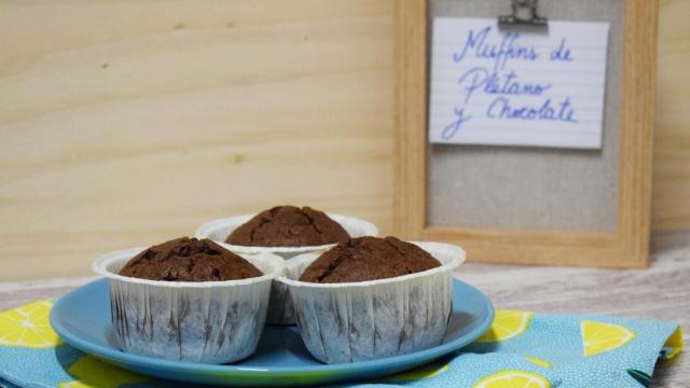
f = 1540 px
Q1. What's the overall length of the plate rim?
A1. ~16.5 centimeters

Q2. Estimate, in the real 3D scene, the distance from the chocolate chip muffin at column 369, row 261 to the chocolate muffin at column 189, row 262.
A2. ~7.3 centimeters

Q3. What's the end-to-end length of the handwritten note?
A3. ~9.2 centimeters

